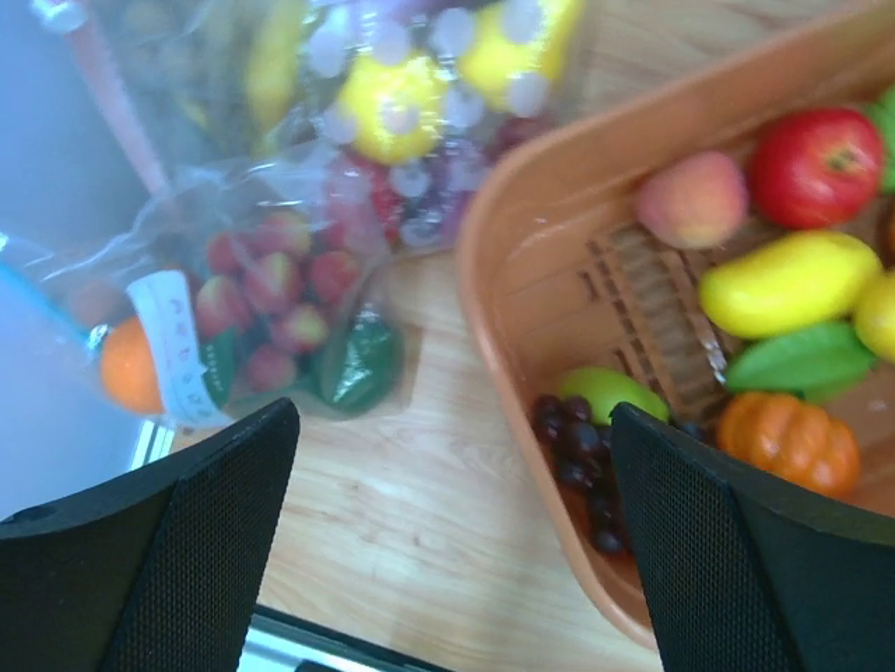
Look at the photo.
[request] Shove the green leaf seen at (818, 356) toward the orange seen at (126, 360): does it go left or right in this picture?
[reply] left
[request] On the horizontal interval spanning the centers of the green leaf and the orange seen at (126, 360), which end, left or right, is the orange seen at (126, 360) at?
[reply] left
